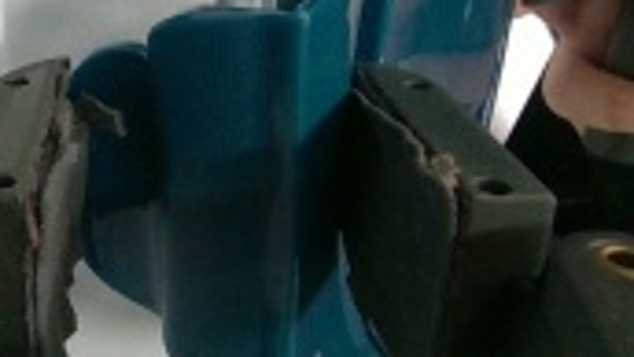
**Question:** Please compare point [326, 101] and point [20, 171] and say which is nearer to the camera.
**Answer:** point [20, 171]

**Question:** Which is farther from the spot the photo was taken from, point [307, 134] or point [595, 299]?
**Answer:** point [307, 134]

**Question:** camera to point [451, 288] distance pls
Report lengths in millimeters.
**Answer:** 79

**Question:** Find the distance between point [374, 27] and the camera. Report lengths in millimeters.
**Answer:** 114

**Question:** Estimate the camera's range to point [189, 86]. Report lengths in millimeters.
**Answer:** 93

